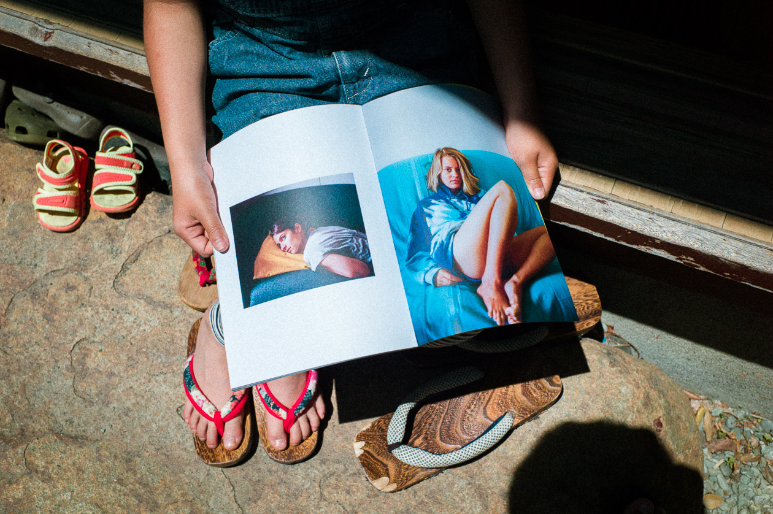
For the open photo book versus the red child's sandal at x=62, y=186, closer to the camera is the open photo book.
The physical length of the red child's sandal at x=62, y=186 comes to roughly 16.5 centimetres.
